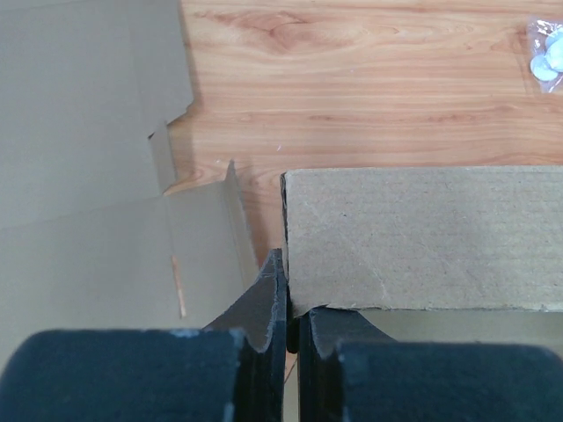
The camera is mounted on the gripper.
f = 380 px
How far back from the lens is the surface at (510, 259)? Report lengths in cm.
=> 9.1 cm
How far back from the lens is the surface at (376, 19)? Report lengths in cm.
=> 44.4 cm
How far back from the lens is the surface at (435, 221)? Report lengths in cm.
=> 9.9 cm
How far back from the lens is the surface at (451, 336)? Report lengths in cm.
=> 18.2 cm
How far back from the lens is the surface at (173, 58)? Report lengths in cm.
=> 39.4 cm
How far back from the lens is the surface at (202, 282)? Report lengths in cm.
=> 36.3 cm
